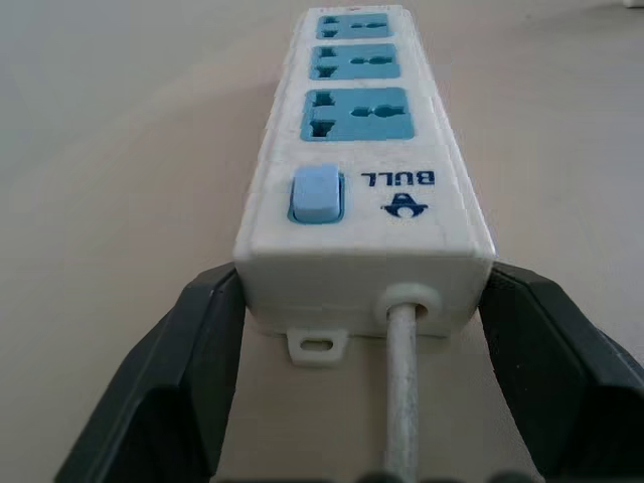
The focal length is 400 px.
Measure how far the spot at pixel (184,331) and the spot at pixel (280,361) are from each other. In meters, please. 0.040 m
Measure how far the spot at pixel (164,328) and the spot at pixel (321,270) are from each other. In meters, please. 0.033 m
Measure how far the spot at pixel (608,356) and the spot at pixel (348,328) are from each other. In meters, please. 0.054 m
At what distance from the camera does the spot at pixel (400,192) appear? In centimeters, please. 9.2 cm
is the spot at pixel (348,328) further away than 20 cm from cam no
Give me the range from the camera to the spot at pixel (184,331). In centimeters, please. 6.7 cm
